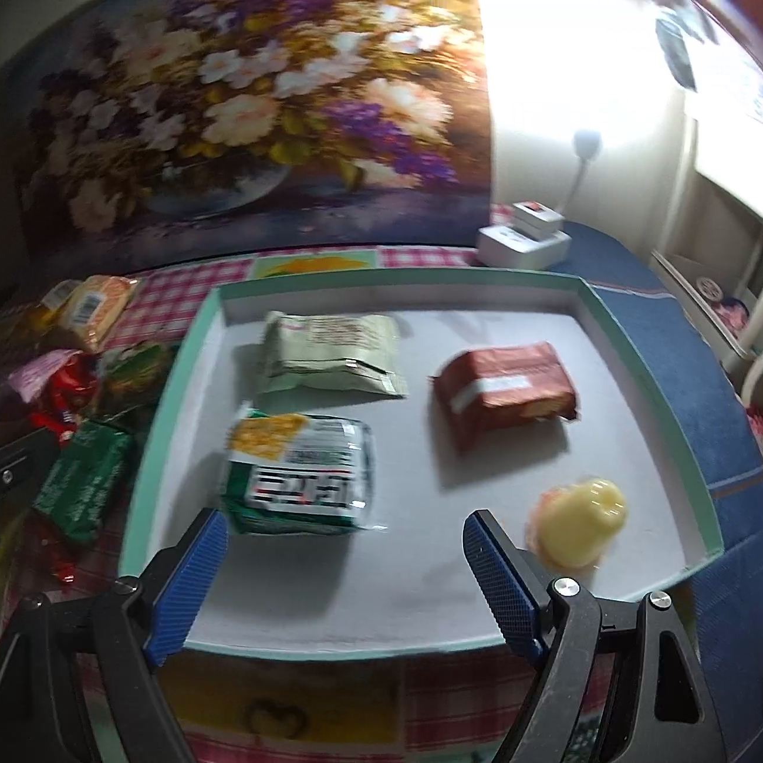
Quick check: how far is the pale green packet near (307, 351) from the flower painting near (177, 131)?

around 11.7 in

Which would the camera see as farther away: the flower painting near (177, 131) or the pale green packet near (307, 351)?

the flower painting

